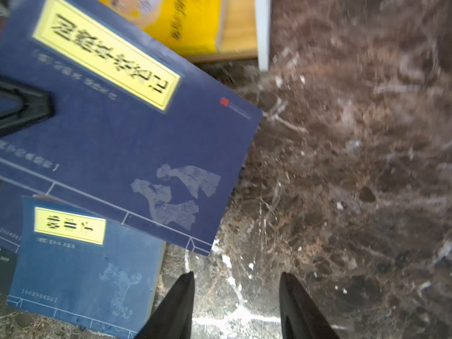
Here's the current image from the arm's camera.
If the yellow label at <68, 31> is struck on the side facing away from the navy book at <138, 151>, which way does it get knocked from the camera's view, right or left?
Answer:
right
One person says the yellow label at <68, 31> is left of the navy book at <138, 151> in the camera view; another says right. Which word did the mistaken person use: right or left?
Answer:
right
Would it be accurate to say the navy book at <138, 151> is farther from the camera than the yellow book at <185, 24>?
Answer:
no
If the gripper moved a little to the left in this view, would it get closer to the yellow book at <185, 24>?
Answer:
yes
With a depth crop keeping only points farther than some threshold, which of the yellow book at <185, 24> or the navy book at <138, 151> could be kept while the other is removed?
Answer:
the yellow book
